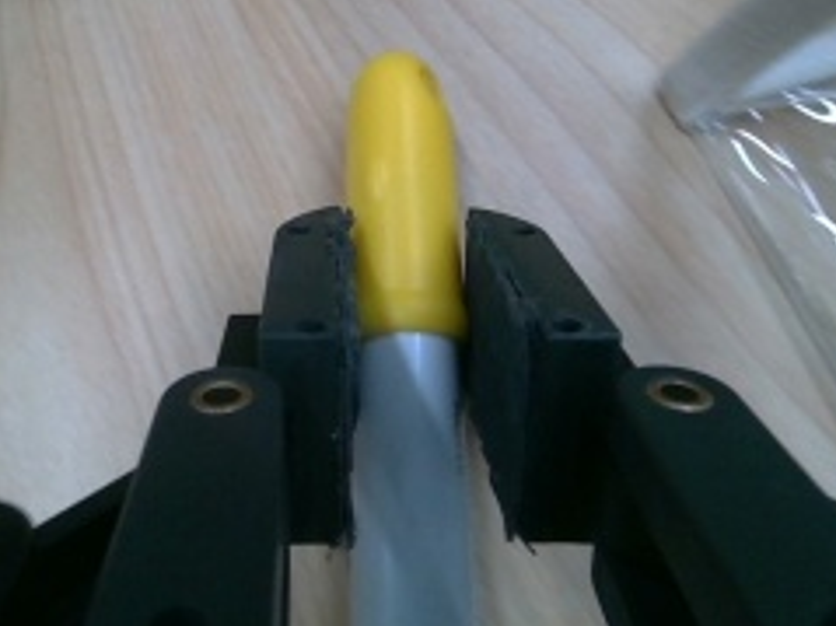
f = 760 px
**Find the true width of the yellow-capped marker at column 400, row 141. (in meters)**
0.014 m

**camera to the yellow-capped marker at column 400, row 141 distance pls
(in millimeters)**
97 mm

